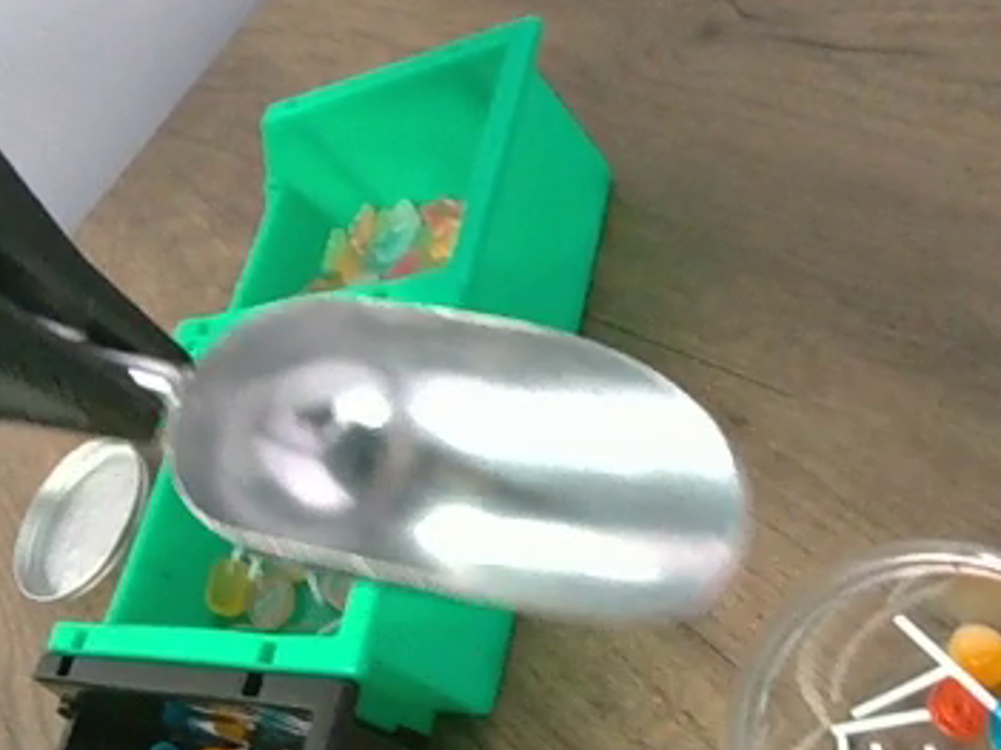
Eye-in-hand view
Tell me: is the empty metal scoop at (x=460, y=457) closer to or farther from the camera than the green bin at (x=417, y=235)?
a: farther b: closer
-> b
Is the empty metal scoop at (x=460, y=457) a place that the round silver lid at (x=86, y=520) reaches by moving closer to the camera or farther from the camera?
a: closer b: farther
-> a
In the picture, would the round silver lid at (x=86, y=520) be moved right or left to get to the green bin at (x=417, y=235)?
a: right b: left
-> a
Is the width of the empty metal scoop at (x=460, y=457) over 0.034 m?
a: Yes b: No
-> a
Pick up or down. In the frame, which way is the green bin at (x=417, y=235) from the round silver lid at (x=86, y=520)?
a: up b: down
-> a
